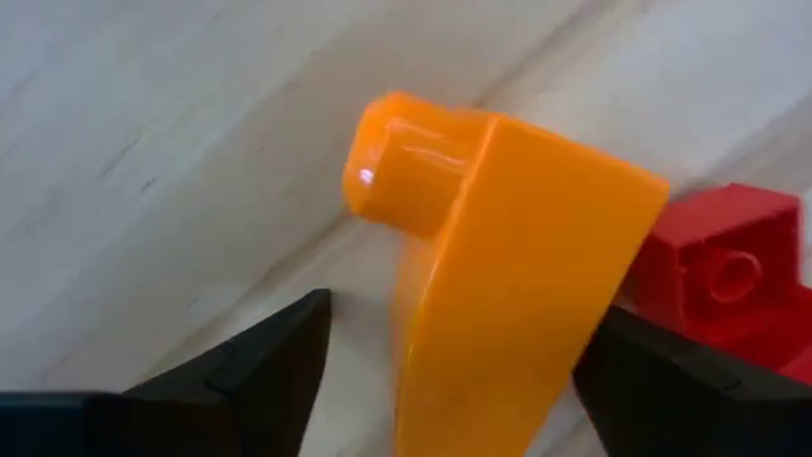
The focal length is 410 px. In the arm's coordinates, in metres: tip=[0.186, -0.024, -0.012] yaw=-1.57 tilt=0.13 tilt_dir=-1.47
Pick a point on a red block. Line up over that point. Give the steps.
Red block: at (723, 274)
Going straight down, the gripper lands at: (447, 304)
Gap right in the image ≈ 0.063 m
Gap up in the image ≈ 0.013 m
Image right, in the arm's axes = (cos(yaw), sin(yaw)) = (cos(-1.57), sin(-1.57)) = (0.001, -1.000)
Image up, in the arm's axes = (-sin(yaw), cos(yaw)) = (1.000, 0.001)
Move = gap right × image right + gap up × image up = 0.063 × (0.001, -1.000) + 0.013 × (1.000, 0.001) = (0.013, -0.063) m
Goal = tip + move = (0.186, -0.024) + (0.013, -0.063) = (0.199, -0.087) m
Length of the move = √(0.013² + (-0.063)²) = 0.064 m
Lined up already (within 0.02 m)? 0.064 ≥ 0.02, so no
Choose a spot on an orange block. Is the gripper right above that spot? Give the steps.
Orange block: at (509, 254)
Going straight down, the gripper lands at: (447, 304)
Gap right in the image ≈ 0.004 m
Gap up in the image ≈ 0.026 m
Image right, in the arm's axes = (cos(yaw), sin(yaw)) = (cos(-1.57), sin(-1.57)) = (0.001, -1.000)
Image up, in the arm's axes = (-sin(yaw), cos(yaw)) = (1.000, 0.001)
Move = gap right × image right + gap up × image up = 0.004 × (0.001, -1.000) + 0.026 × (1.000, 0.001) = (0.026, -0.004) m
Goal = tip + move = (0.186, -0.024) + (0.026, -0.004) = (0.212, -0.028) m
Length of the move = √(0.026² + (-0.004)²) = 0.026 m
Lined up (within 0.02 m)? 0.026 ≥ 0.02, so no
